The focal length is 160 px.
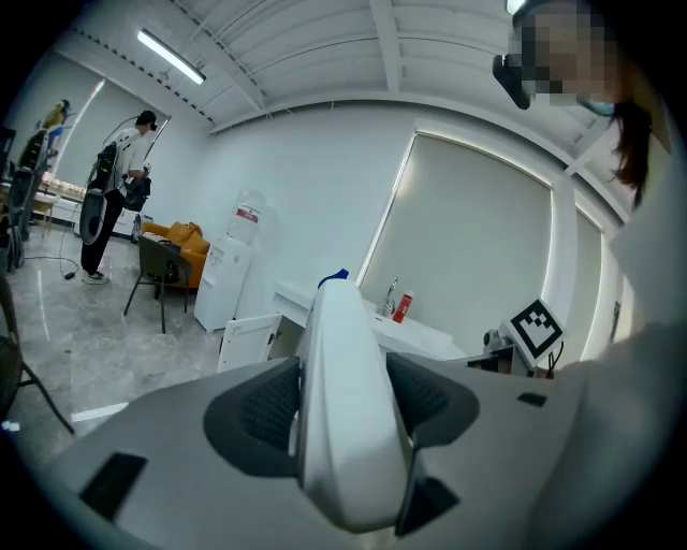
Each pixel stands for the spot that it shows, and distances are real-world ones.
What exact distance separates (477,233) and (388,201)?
2.590 feet

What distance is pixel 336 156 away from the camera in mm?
1338

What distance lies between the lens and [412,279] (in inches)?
46.78

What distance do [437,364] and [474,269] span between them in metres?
1.41

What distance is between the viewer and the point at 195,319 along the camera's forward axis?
1.21 meters

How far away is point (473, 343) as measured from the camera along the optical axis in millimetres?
1014

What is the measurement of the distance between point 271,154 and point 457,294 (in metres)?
2.41

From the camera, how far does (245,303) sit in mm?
1402

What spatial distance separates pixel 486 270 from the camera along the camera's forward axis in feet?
3.42

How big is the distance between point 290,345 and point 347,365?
1.10 metres

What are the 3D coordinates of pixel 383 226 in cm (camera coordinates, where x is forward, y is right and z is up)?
(128.2, 33.5, 40.8)

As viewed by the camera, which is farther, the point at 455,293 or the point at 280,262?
the point at 280,262

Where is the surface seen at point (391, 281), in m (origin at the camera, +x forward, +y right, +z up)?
(1.228, 0.375, -0.050)

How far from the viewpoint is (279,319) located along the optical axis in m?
0.73

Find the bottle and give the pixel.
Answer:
(347, 429)

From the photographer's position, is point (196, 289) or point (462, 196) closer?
point (462, 196)

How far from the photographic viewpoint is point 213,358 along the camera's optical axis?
93.9cm
